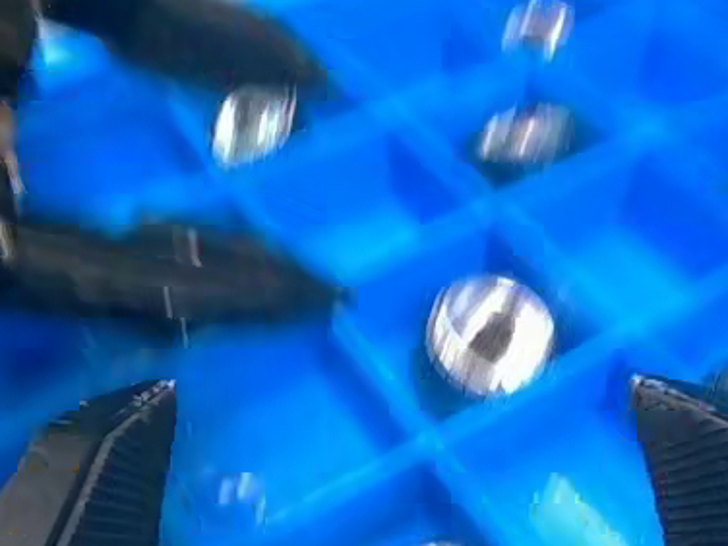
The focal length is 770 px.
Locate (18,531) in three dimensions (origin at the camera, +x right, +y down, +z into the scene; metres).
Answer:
(-0.030, 0.023, 0.064)

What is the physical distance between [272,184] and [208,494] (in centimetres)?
8.4

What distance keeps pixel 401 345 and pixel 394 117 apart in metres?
0.069

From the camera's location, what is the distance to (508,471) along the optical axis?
0.605ft

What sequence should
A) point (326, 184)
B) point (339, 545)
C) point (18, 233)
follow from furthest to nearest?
point (326, 184), point (339, 545), point (18, 233)

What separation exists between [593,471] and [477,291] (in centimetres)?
5.2

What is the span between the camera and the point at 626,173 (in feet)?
0.746

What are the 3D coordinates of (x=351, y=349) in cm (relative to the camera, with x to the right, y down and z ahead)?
(-0.3, 1.8, 17.7)

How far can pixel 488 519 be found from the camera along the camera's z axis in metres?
0.150

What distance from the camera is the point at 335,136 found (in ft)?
0.719

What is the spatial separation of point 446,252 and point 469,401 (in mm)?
39

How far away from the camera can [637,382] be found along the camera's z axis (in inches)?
4.17

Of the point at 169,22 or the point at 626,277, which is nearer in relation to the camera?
the point at 169,22

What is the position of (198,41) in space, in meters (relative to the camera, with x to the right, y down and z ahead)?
(-0.040, -0.055, 0.184)

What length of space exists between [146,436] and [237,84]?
128 millimetres

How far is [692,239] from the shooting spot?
0.726 ft

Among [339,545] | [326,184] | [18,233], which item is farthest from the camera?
[326,184]

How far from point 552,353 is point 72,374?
0.119 meters

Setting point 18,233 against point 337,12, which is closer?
point 18,233

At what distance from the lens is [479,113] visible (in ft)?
0.796

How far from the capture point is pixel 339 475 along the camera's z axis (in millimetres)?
181

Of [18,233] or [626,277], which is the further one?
[626,277]

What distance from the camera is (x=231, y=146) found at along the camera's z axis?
0.205 metres
